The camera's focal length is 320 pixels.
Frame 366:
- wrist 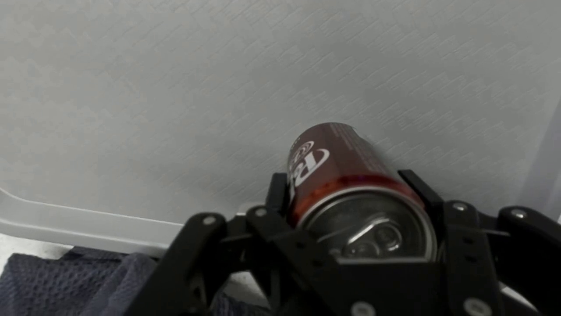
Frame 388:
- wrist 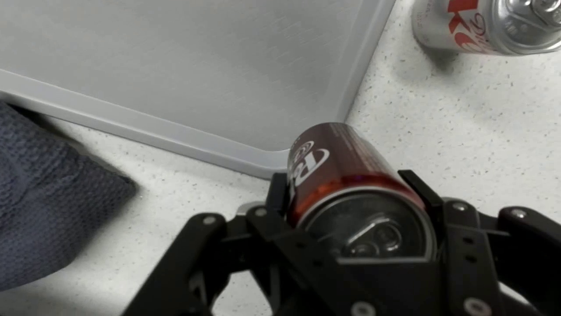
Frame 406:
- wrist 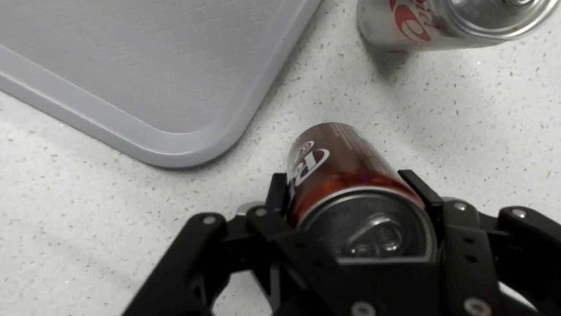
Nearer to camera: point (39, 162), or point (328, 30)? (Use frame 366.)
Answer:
point (328, 30)
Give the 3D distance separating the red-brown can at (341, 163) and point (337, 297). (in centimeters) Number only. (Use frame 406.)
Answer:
7.6
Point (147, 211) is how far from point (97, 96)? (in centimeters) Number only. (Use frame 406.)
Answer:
9.0
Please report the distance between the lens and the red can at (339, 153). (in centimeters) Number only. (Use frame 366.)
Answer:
15.0
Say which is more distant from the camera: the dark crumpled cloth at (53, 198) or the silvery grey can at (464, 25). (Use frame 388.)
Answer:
dark crumpled cloth
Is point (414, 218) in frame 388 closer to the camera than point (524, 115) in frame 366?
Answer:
Yes
